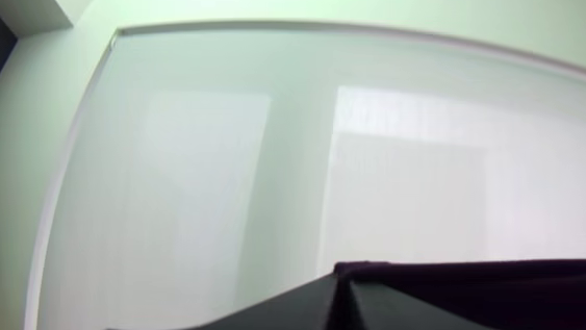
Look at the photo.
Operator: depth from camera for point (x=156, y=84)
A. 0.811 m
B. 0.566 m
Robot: A. 0.811 m
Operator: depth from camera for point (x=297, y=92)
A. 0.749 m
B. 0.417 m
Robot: A. 0.749 m
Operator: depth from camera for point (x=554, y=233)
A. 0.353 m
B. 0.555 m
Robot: B. 0.555 m
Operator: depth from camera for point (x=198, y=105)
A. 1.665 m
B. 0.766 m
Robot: B. 0.766 m
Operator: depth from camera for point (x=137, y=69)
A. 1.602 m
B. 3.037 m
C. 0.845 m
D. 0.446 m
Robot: C. 0.845 m
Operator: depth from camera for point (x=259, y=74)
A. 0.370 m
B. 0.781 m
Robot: B. 0.781 m
